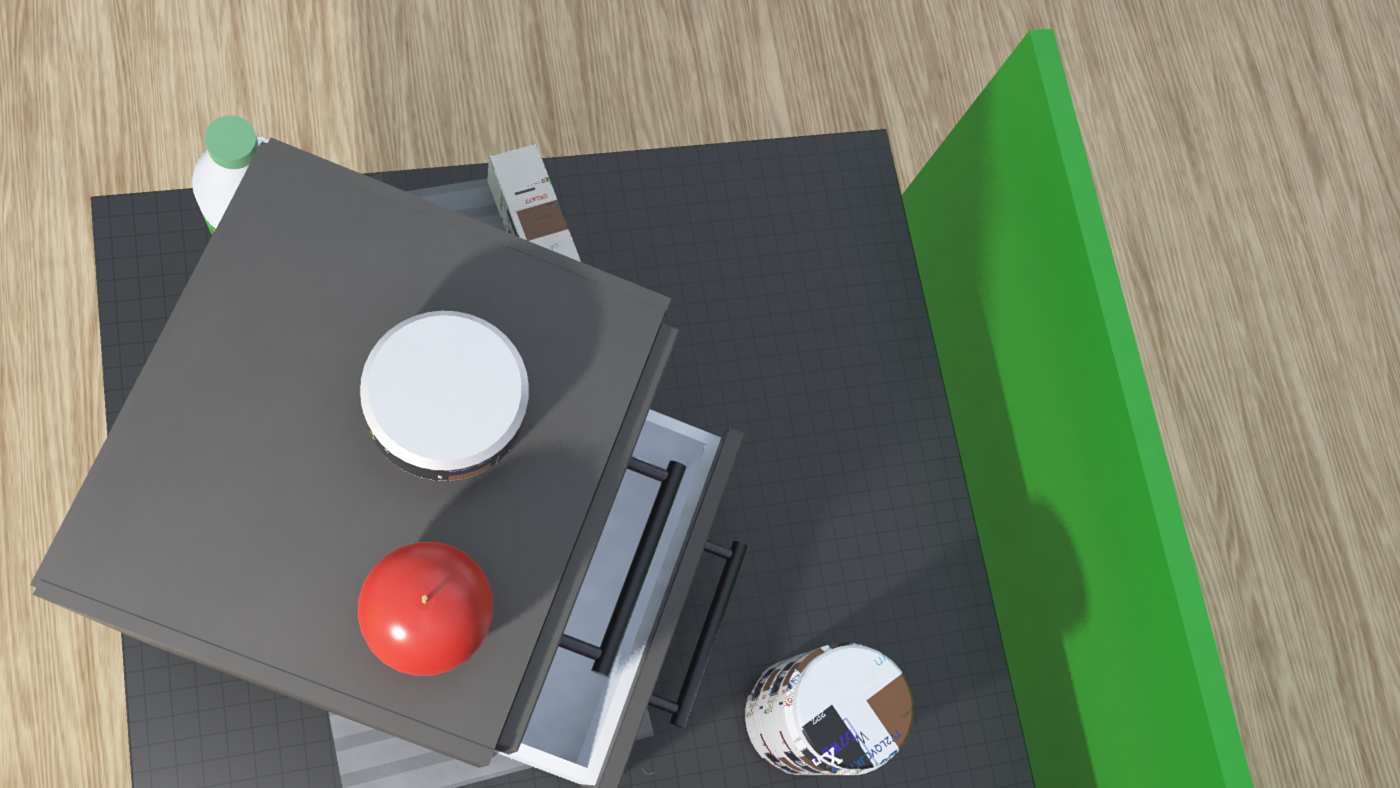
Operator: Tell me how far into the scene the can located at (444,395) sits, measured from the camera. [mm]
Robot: 684 mm
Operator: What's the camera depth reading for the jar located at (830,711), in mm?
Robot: 845 mm
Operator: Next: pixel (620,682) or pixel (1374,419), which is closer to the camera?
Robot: pixel (620,682)
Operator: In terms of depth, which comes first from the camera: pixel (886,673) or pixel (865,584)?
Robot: pixel (886,673)
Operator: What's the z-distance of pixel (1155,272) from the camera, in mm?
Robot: 1842 mm
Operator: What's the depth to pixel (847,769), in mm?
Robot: 846 mm
